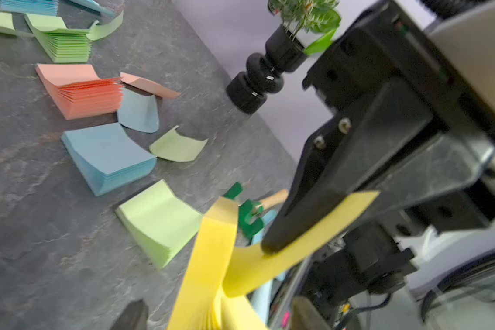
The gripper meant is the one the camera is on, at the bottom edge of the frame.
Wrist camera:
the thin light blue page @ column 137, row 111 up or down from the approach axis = down
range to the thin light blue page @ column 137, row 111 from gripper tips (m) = 0.371
